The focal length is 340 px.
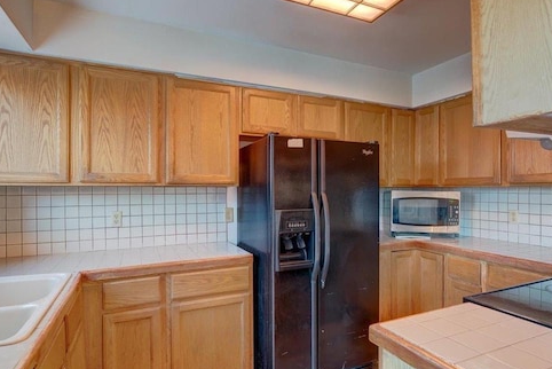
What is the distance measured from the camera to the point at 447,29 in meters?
2.16

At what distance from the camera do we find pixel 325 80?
2650 millimetres

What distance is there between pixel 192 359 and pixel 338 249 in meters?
1.10

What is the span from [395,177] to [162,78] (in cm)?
204

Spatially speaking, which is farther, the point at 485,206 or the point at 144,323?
the point at 485,206

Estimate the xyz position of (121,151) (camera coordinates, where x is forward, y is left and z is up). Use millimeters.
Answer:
(2106, 929, 197)

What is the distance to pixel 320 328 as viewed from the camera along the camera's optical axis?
7.10 feet

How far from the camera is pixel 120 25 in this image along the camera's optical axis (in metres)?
2.09

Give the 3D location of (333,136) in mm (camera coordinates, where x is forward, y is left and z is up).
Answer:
(2708, -467, 379)

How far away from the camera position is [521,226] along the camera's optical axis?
2541 mm

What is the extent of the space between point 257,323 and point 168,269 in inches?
27.8

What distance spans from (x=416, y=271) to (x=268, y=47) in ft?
6.78

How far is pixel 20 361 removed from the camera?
89 centimetres

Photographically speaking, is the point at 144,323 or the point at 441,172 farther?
the point at 441,172

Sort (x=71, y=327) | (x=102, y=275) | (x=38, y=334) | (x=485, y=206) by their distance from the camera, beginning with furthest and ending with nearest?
(x=485, y=206) > (x=102, y=275) > (x=71, y=327) > (x=38, y=334)

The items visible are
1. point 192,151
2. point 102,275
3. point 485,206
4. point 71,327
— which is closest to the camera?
point 71,327

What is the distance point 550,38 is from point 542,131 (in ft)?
0.81

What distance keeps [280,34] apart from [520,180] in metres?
1.91

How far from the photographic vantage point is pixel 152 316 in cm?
195

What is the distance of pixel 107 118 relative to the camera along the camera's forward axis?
2.08m

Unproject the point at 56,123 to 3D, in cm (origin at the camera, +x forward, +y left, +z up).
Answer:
(198, 123, 34)

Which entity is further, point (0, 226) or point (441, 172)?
point (441, 172)

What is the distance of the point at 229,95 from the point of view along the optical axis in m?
2.37
